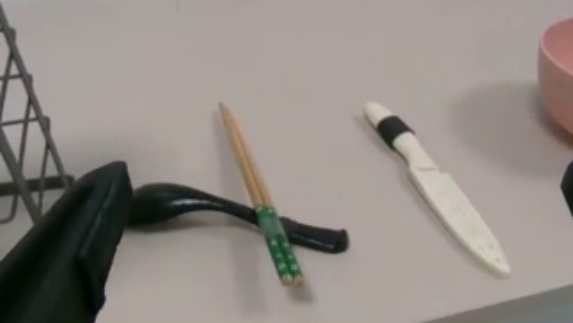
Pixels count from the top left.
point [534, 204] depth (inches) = 16.5
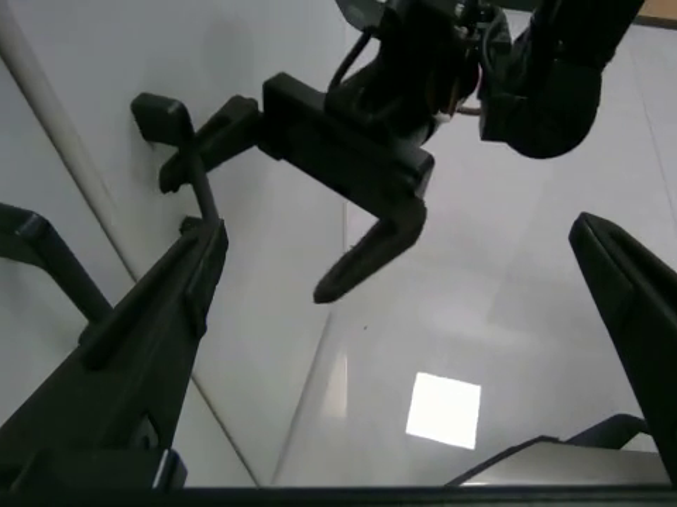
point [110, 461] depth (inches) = 2.7
